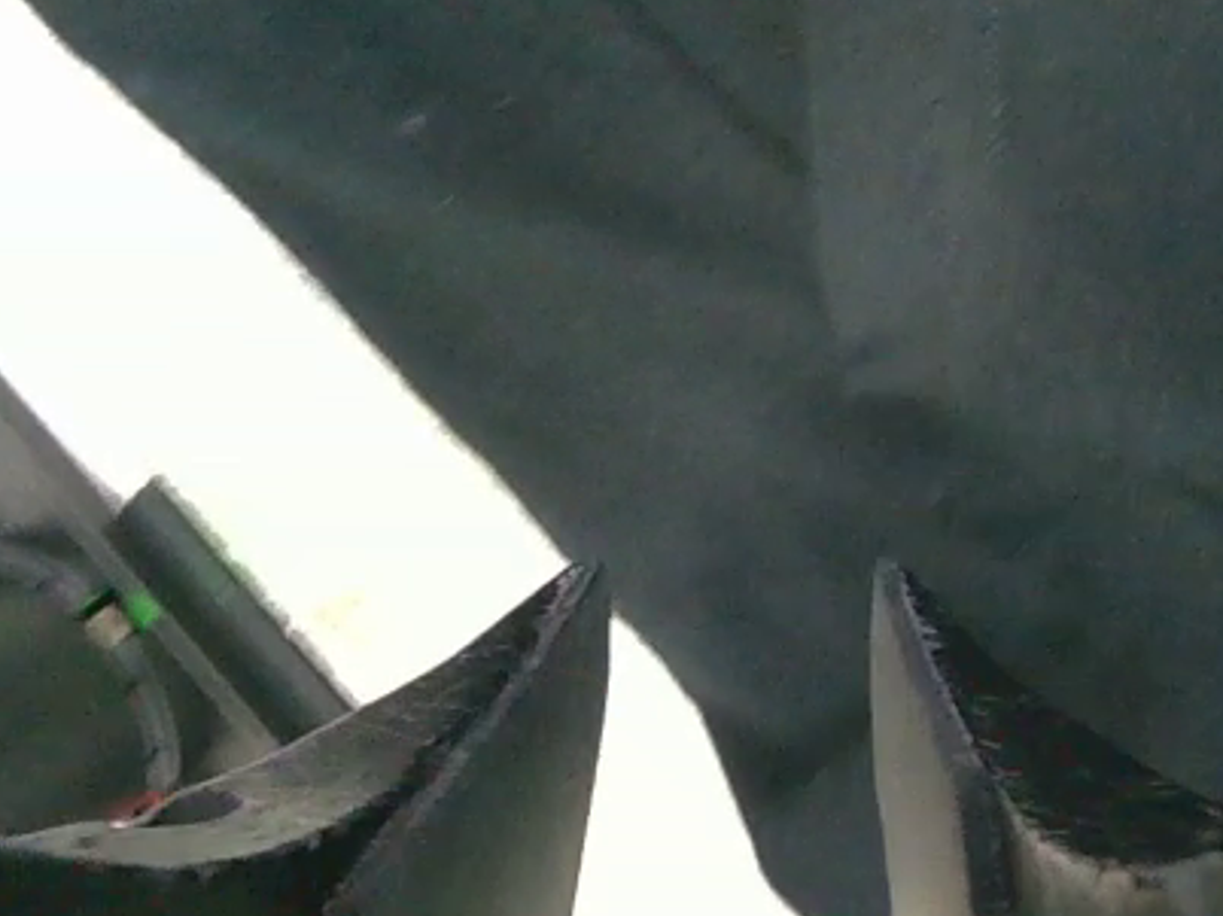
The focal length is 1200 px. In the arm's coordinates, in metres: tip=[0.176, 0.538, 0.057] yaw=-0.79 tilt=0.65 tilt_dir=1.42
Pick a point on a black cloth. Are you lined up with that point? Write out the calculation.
Black cloth: pixel (1124, 174)
Spot straight below the gripper: (844, 491)
Gap right in the image ≈ 0.037 m
Gap up in the image ≈ 0.050 m
Image right, in the arm's axes = (cos(yaw), sin(yaw)) = (cos(-0.79), sin(-0.79)) = (0.704, -0.710)
Image up, in the arm's axes = (-sin(yaw), cos(yaw)) = (0.710, 0.704)
Move = gap right × image right + gap up × image up = 0.037 × (0.704, -0.710) + 0.050 × (0.710, 0.704) = (0.062, 0.009) m
Target = tip + move = (0.176, 0.538) + (0.062, 0.009) = (0.238, 0.547) m
Length of the move = √(0.062² + 0.009²) = 0.063 m
Lined up (within 0.02 m)? 0.063 ≥ 0.02, so no
